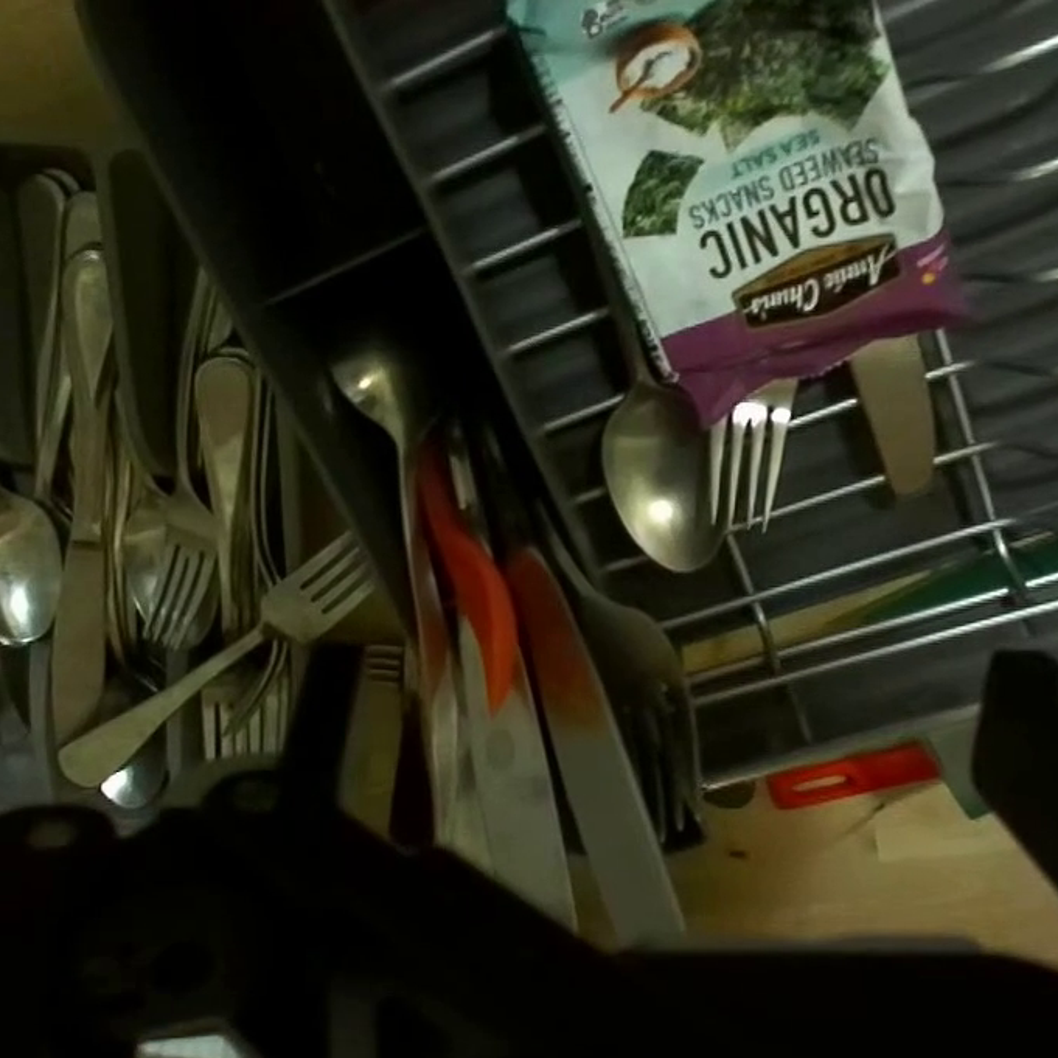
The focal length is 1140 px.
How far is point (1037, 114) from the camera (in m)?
0.349
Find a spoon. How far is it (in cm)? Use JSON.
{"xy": [5, 533], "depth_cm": 46.6}
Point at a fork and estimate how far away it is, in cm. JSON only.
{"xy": [302, 608], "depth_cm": 44.7}
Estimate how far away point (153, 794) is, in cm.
52.0
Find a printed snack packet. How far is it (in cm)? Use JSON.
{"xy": [744, 142], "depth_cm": 30.7}
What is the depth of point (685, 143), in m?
0.310
